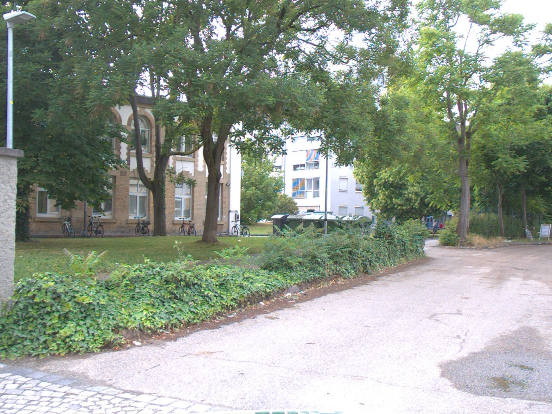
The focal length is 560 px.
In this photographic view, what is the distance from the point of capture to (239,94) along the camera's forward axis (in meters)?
11.8

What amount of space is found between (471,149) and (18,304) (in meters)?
30.2

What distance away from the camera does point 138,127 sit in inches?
1264

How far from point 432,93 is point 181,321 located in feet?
75.7

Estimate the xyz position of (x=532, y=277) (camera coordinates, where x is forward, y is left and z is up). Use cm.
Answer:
(1543, -707, -186)

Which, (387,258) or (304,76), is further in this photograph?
(387,258)

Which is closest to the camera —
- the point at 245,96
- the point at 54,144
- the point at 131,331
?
the point at 131,331

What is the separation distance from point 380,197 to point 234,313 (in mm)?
38647

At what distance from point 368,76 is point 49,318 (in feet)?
35.2

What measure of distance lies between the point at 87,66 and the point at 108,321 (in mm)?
7222

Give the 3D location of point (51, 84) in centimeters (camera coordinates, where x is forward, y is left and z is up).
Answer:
(1705, 692, 361)

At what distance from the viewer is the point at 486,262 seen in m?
20.1

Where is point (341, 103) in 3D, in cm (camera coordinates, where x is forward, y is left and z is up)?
(1406, -165, 250)

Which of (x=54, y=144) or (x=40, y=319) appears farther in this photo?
(x=54, y=144)

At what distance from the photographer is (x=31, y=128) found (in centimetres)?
1583

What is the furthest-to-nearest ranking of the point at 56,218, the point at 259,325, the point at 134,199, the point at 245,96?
the point at 134,199, the point at 56,218, the point at 245,96, the point at 259,325

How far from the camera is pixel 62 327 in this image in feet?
18.3

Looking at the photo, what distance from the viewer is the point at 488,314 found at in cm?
876

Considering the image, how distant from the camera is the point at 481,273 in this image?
16035mm

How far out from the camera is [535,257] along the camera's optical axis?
24104 mm

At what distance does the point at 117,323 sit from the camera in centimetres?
583

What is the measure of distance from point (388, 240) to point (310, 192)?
46573mm

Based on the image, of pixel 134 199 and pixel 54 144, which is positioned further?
pixel 134 199
